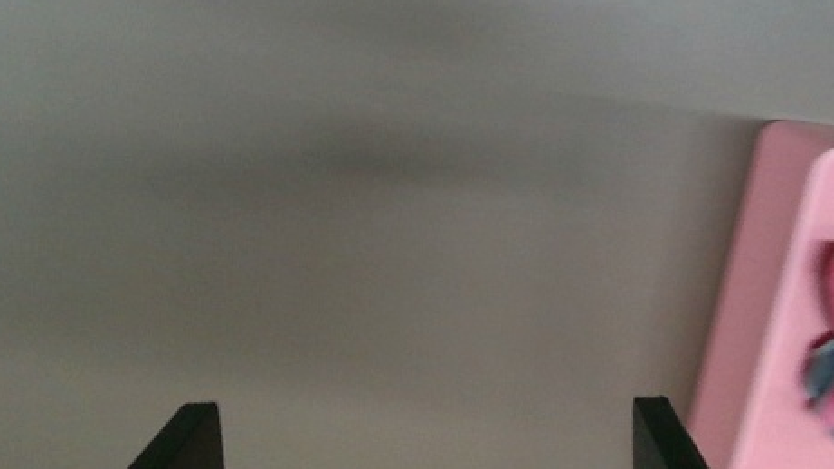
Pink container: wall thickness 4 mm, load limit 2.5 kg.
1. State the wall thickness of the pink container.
The pink container's wall thickness is 4 mm.
2. need to line the fingers up with the bin at pixel (760, 317), which way, left or right?
I'd say right.
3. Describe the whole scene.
A plain, greyish surface with soft shadows fills most of the view. Part of a pink container with rounded corners is visible at the right edge, with something red and something grey-blue inside it. Two dark gripper tips show at the bottom.
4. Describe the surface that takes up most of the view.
A plain, smooth greyish surface.
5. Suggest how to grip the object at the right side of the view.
Pinch its raised side wall.
6. The bin at pixel (760, 317): how far in front of the fingers, along the direction the hand points? Give it in millimeters.
The bin at pixel (760, 317) is 219 mm ahead.
